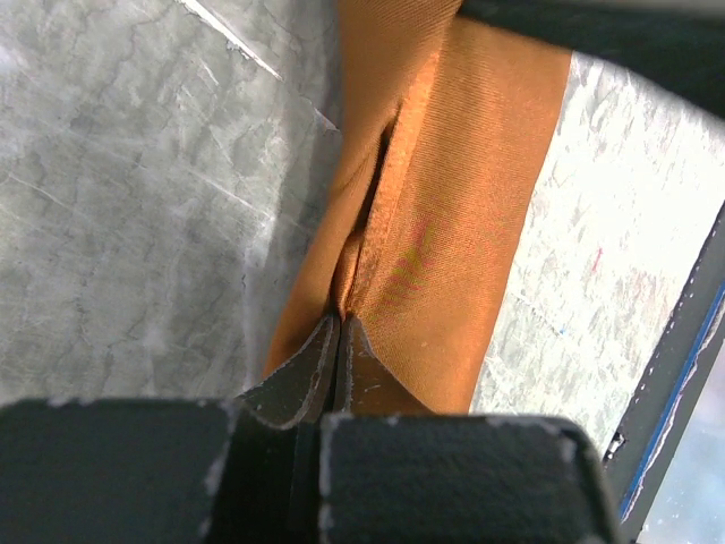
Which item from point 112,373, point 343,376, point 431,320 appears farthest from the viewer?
point 431,320

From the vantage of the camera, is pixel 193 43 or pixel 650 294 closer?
pixel 193 43

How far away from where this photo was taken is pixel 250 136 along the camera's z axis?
12.6cm

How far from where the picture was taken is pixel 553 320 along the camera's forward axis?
0.778 feet

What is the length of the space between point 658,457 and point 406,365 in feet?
1.09

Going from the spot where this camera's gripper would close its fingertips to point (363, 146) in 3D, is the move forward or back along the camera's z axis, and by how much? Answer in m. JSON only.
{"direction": "back", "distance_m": 0.018}

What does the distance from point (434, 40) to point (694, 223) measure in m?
0.30

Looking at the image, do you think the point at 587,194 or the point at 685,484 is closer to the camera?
the point at 587,194

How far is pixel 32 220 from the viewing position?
0.10 meters

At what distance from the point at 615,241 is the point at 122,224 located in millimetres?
255

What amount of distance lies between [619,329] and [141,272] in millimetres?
283

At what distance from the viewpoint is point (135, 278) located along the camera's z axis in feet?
0.38

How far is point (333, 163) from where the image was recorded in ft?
0.47

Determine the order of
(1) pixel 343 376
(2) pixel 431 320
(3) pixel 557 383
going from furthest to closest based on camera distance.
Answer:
(3) pixel 557 383 → (2) pixel 431 320 → (1) pixel 343 376

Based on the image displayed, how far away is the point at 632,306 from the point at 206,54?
0.29 meters

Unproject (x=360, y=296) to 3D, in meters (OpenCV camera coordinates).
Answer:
(0.000, 0.007, 0.144)

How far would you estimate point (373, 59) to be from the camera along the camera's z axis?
0.12 meters

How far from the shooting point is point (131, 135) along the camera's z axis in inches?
4.31

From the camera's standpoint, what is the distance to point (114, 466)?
0.101 ft

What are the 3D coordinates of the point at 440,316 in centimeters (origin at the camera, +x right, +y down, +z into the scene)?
(2.9, 1.5, 16.1)

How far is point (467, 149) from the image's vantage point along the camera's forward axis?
0.481 ft

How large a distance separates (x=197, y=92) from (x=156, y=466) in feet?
0.36

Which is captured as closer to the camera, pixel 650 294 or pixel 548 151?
pixel 548 151

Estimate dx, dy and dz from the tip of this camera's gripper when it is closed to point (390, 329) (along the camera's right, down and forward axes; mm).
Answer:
(16, 1, 5)

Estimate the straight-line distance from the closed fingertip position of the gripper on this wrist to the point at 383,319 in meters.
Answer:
0.01

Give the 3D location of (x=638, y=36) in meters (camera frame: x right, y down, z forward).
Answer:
(0.044, -0.037, 0.069)

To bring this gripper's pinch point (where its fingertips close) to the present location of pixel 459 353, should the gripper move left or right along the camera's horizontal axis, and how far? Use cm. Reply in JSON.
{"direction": "right", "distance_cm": 4.4}
